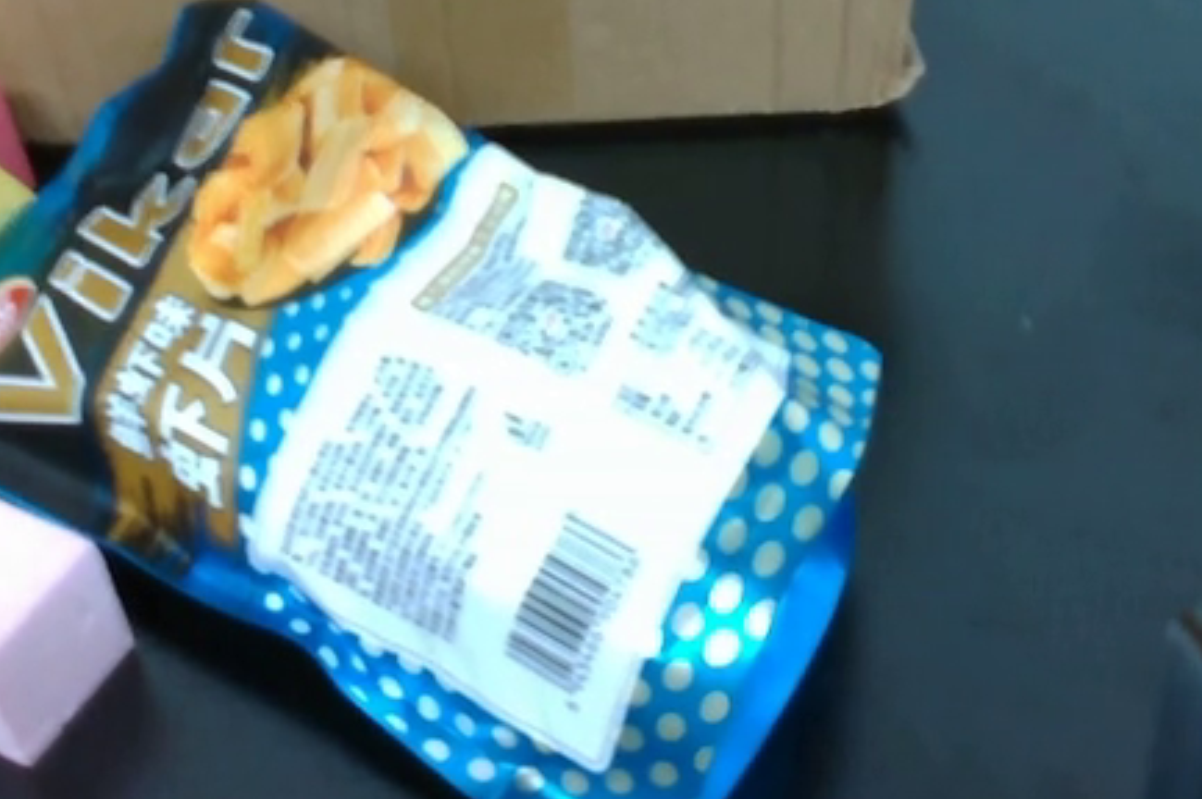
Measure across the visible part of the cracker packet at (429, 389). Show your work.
Physical size: about 11.3 cm
Edge pixels: (272, 632), (564, 183)
Size in pixels = sqrt((564 - 272)^2 + (632 - 183)^2) = 536 px
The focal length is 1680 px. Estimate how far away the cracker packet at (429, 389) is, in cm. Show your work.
Distance = focal length * physical size / size in pixels = 1680 * 11.3 / 536 = 35.4 cm
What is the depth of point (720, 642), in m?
0.303
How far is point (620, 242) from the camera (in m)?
0.340
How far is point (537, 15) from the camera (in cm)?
49.6
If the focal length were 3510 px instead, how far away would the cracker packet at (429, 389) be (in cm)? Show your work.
Distance = focal length * physical size / size in pixels = 3510 * 11.3 / 536 = 74.0 cm
